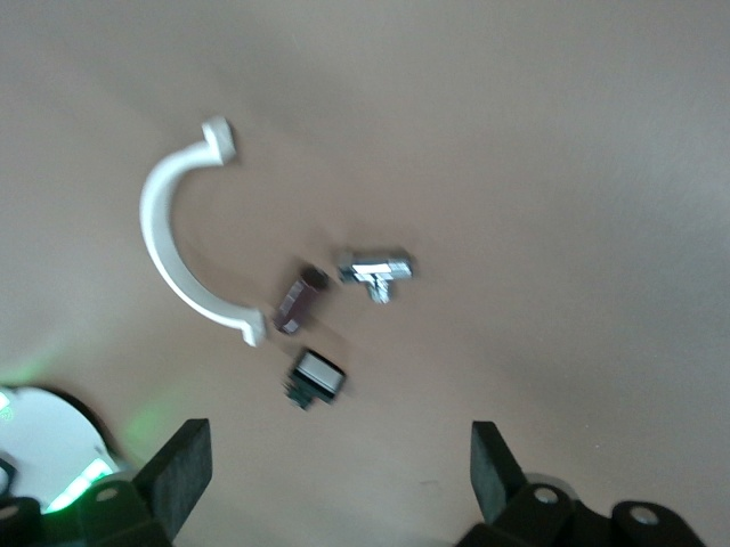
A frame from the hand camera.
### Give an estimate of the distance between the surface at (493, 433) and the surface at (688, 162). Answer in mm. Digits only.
260

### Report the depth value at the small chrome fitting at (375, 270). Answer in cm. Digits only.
35.8

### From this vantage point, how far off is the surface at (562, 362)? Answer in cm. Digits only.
37.7

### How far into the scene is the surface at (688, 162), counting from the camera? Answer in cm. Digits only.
28.9

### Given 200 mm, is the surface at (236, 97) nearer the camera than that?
no

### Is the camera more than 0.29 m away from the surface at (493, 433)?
no

